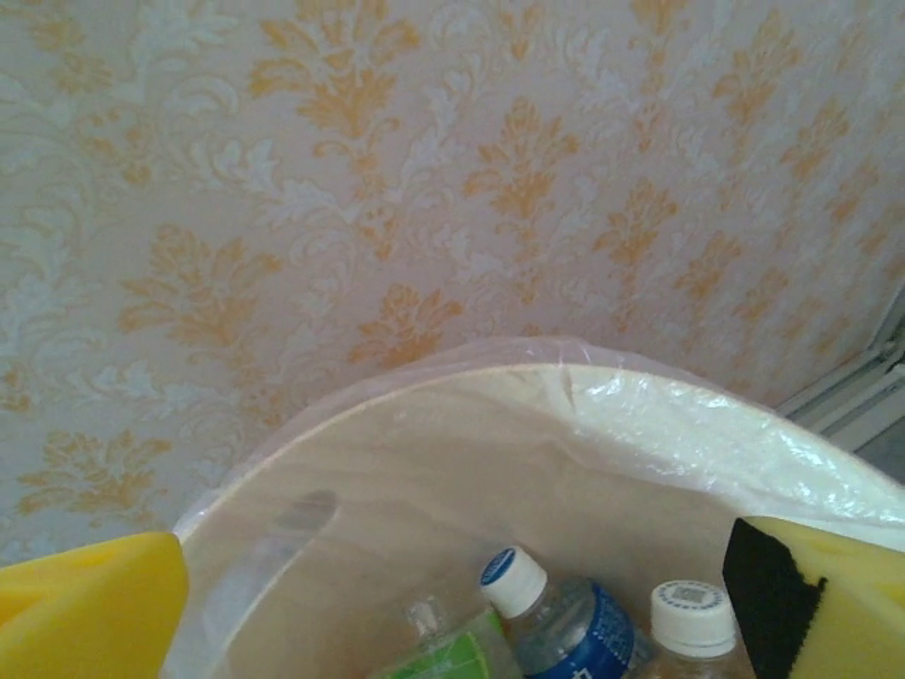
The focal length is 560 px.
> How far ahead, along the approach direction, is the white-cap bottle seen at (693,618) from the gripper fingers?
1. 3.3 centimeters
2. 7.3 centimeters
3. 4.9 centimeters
2.
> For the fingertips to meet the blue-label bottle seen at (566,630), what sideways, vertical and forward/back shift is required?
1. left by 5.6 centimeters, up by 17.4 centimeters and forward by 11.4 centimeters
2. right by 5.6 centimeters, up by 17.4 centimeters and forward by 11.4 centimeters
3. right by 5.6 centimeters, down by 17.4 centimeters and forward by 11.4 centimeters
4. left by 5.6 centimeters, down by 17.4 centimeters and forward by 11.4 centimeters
3.
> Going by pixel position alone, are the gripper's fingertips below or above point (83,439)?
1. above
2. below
2.
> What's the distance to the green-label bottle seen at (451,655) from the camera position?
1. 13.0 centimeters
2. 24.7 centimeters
2.
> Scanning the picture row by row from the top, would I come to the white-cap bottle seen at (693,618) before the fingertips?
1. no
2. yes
1.
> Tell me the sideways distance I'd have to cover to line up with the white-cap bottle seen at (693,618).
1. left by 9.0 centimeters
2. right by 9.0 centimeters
2.
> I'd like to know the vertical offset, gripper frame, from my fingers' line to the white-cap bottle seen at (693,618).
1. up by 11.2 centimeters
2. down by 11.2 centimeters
2.
